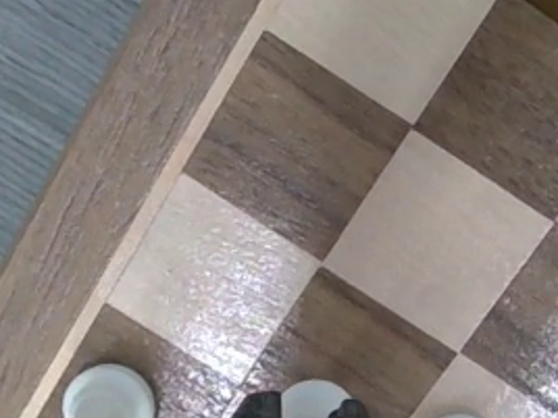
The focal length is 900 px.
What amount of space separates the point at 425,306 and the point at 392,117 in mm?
35

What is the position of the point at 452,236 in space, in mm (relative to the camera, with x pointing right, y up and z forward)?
(31, -5, 161)

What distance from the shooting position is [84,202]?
17.0 centimetres

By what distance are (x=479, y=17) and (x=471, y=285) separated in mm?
47

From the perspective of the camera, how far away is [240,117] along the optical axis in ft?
0.536

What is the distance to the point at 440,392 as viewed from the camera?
16.7cm

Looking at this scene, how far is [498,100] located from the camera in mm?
156

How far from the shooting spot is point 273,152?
0.164m

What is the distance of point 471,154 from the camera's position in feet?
0.520

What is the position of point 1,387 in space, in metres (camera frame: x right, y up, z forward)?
(-0.055, -0.036, 0.180)

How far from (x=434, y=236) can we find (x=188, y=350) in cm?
5.2

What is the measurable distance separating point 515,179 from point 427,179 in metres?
0.015

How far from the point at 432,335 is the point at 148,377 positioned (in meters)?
0.055

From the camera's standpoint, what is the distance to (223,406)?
174mm

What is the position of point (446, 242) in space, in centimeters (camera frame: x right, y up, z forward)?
(3.0, -0.6, 16.2)

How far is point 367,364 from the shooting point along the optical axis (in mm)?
168

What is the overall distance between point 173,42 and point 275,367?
0.062 metres

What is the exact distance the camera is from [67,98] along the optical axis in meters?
0.196
